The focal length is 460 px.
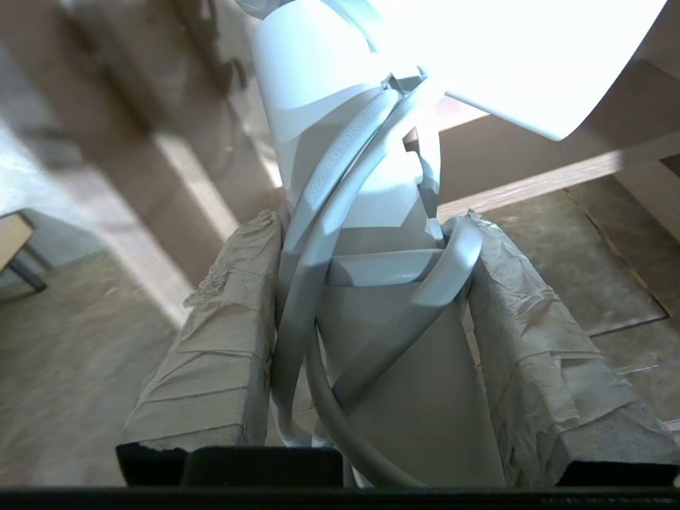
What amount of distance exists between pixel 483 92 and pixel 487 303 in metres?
0.05

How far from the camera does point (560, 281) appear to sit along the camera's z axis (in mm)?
363

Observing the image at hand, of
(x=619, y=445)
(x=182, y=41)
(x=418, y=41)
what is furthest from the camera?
(x=182, y=41)

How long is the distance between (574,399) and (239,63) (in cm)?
40.3

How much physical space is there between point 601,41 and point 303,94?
67 millimetres

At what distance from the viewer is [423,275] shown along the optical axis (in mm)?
108

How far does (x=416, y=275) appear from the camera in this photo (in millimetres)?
107

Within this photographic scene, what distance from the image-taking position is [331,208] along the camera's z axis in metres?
0.10

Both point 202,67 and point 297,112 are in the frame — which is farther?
point 202,67

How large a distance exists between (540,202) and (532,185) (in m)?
0.13

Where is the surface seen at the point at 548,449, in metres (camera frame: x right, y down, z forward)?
(0.033, 0.031, 0.072)

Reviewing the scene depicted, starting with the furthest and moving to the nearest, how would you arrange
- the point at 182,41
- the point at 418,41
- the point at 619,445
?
the point at 182,41, the point at 418,41, the point at 619,445

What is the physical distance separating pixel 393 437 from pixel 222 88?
0.38m

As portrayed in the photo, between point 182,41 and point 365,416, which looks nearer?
point 365,416

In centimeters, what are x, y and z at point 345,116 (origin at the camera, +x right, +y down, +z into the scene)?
(0.1, -3.3, 10.8)

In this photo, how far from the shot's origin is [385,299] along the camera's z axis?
107 millimetres

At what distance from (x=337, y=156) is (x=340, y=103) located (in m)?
0.02

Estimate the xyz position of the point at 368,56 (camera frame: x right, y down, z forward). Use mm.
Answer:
(7, -47, 107)

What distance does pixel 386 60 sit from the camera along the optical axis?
0.351 ft

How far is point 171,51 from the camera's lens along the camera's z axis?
35.0 centimetres

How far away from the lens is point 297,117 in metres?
0.11

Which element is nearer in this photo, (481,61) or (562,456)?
(562,456)

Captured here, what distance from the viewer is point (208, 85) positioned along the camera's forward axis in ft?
1.30
